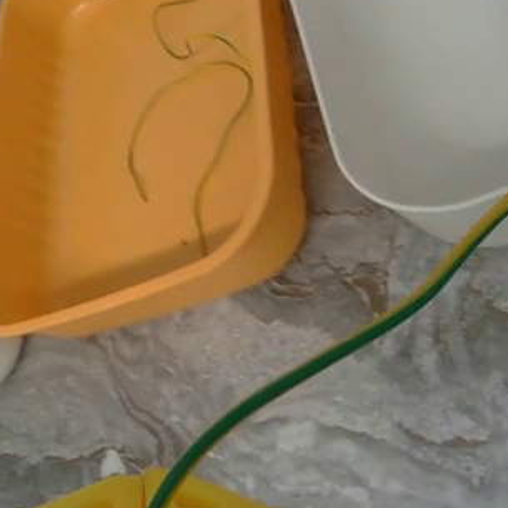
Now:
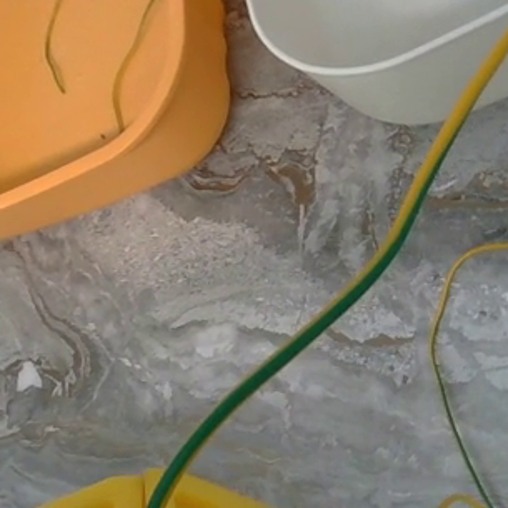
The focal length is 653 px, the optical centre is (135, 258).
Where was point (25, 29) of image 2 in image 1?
[109, 142]
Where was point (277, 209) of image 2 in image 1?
[352, 316]
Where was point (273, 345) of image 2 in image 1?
[353, 443]
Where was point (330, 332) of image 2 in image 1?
[408, 432]
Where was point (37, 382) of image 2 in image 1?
[121, 469]
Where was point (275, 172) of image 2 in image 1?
[350, 282]
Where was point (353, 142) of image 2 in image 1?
[423, 258]
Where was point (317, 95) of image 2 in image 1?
[386, 215]
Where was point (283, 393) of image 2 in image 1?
[364, 489]
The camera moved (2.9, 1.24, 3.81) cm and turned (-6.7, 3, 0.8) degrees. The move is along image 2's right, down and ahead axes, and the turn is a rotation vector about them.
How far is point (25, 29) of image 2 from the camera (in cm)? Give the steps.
Same point in image 1: (109, 142)
Lens distortion: small
Without the rotation = (109, 142) rotated by (6.7, -3, -0.8) degrees = (71, 61)
Disparity in x = 71 - 25 = 46 px
Pixels from centre = 71 - 135 = -64 px
Depth = (focal length × move right - pixels from centre × move ahead) / disparity = (653 × 2.9 - (-64) × 3.81) / 46 = (1893.7 - (-243.84)) / 46 = 2137.54 / 46 = 46.5 cm
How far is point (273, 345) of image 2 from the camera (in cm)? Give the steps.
Same point in image 1: (353, 443)
Lens distortion: small
Without the rotation = (353, 443) rotated by (6.7, -3, -0.8) degrees = (313, 358)
Disparity in x = 313 - 273 = 40 px
Pixels from centre = 313 - 135 = 178 px
Depth = (focal length × move right - pixels from centre × move ahead) / disparity = (653 × 2.9 - 178 × 3.81) / 40 = (1893.7 - 678.18) / 40 = 1215.52 / 40 = 30.4 cm
